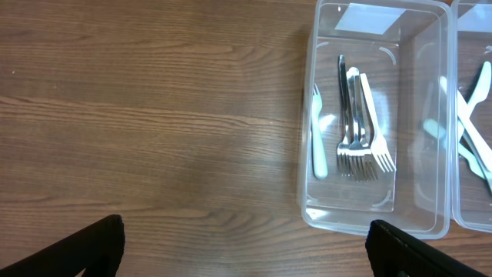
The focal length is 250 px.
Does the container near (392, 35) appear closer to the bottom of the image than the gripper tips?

No

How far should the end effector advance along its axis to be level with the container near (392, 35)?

~37.5cm

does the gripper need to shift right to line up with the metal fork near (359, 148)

Yes

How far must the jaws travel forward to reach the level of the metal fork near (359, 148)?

~28.8cm

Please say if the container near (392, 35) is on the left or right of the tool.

Right

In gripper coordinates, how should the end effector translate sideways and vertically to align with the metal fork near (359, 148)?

Right 18.3cm, down 12.1cm

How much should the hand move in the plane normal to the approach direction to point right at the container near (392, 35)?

Right 24.1cm, up 4.7cm

